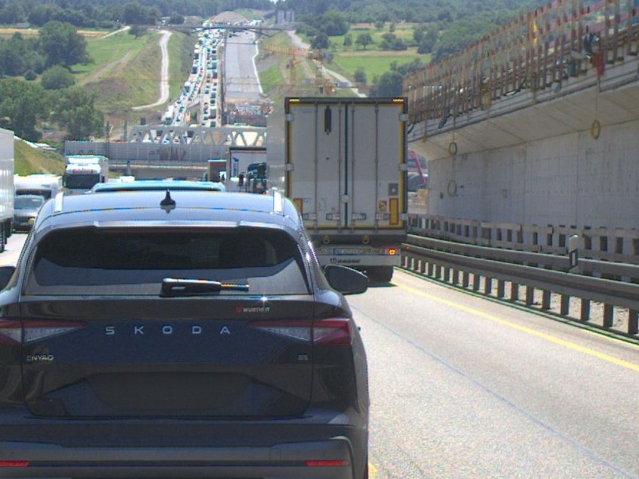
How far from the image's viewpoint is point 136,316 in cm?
1028

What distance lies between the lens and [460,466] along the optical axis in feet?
49.0

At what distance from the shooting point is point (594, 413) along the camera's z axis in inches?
748

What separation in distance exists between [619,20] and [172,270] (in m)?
41.6

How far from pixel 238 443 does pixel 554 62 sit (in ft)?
169

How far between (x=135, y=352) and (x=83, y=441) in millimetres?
428

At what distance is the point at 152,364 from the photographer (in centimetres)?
1037

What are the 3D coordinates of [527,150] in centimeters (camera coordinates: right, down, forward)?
(636, -269, 7658)

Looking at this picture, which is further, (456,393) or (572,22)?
(572,22)

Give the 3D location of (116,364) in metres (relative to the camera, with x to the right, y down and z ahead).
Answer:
(-0.84, 0.51, 10.30)

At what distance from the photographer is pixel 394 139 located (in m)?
52.6

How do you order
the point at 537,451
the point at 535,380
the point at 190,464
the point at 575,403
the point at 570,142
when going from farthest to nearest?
the point at 570,142 > the point at 535,380 > the point at 575,403 > the point at 537,451 > the point at 190,464

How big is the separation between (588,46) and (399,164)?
626 cm

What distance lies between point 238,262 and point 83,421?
934 mm

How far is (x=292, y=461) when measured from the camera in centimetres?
1033

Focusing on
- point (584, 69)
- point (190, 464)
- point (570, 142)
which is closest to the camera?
point (190, 464)

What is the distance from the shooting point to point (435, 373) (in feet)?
77.6

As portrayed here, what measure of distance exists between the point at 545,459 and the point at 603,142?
153ft

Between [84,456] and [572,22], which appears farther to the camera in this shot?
[572,22]

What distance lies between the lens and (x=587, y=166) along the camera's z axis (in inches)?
2529

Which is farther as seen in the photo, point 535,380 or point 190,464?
point 535,380

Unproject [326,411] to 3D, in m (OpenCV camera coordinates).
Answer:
(0.03, 0.72, 10.48)

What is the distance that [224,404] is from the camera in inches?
409
